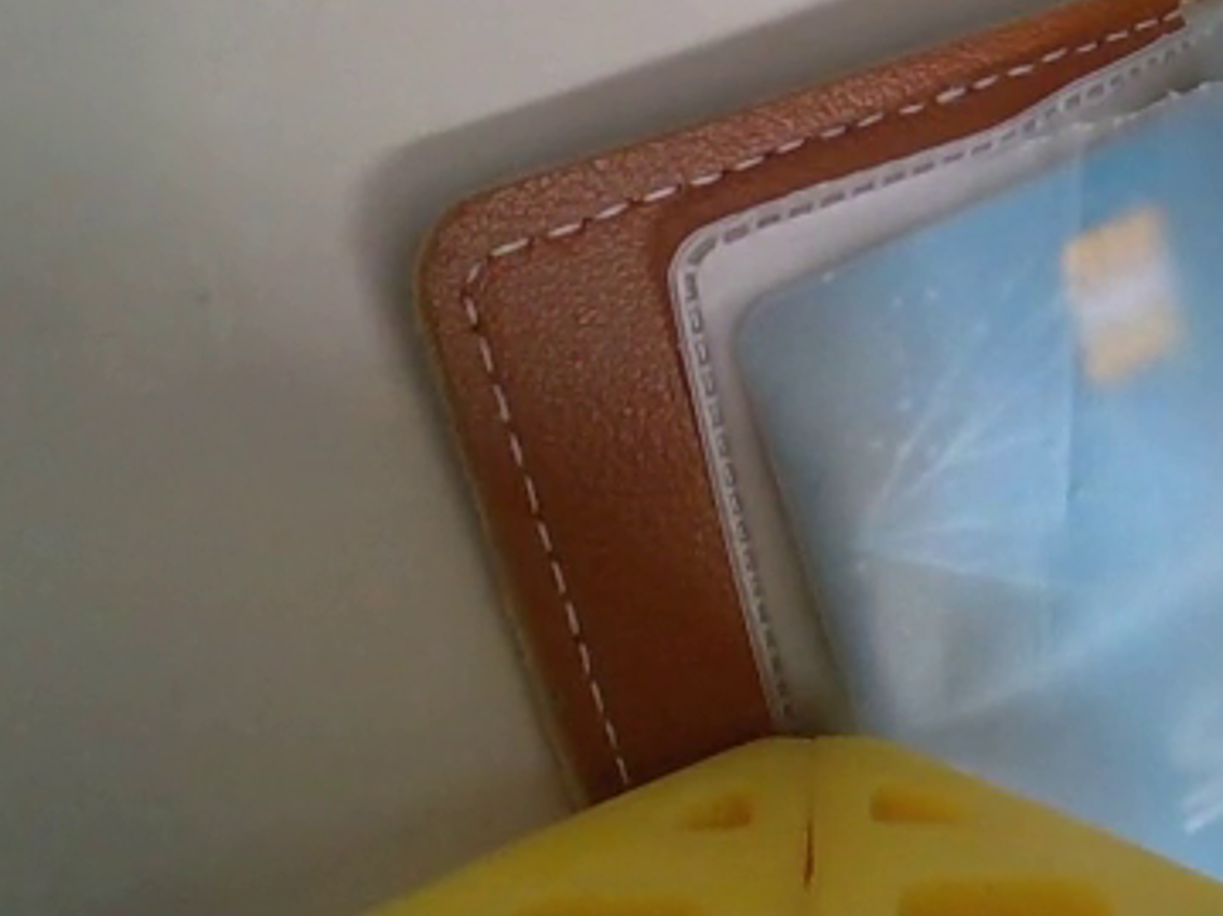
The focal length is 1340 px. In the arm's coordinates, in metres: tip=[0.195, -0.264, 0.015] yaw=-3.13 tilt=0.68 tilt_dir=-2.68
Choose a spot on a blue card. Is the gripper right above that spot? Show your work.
Blue card: pixel (1125, 485)
Going straight down, the gripper lands at: (793, 793)
Error right in the picture ~ 0.022 m
Error up in the picture ~ 0.021 m
Picture right, in the arm's axes = (cos(yaw), sin(yaw)) = (cos(-3.13), sin(-3.13)) = (-1.000, -0.012)
Picture up, in the arm's axes = (-sin(yaw), cos(yaw)) = (0.012, -1.000)
Move = error right * picture right + error up * picture up = 0.022 * (-1.000, -0.012) + 0.021 * (0.012, -1.000) = (-0.022, -0.021) m
Target = tip + move = (0.195, -0.264) + (-0.022, -0.021) = (0.173, -0.285) m
Distance to move = sqrt((-0.022)**2 + (-0.021)**2) = 0.030 m
Lined up (within 0.02 m)? 0.030 >= 0.02, so no
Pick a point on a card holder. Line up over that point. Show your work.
Card holder: pixel (591, 485)
Going straight down, the gripper lands at: (793, 793)
Error right in the picture ~ -0.017 m
Error up in the picture ~ 0.026 m
Picture right, in the arm's axes = (cos(yaw), sin(yaw)) = (cos(-3.13), sin(-3.13)) = (-1.000, -0.012)
Picture up, in the arm's axes = (-sin(yaw), cos(yaw)) = (0.012, -1.000)
Move = error right * picture right + error up * picture up = -0.017 * (-1.000, -0.012) + 0.026 * (0.012, -1.000) = (0.017, -0.026) m
Target = tip + move = (0.195, -0.264) + (0.017, -0.026) = (0.212, -0.290) m
Distance to move = sqrt(0.017**2 + (-0.026)**2) = 0.031 m
Lined up before moving (within 0.02 m)? 0.031 >= 0.02, so no
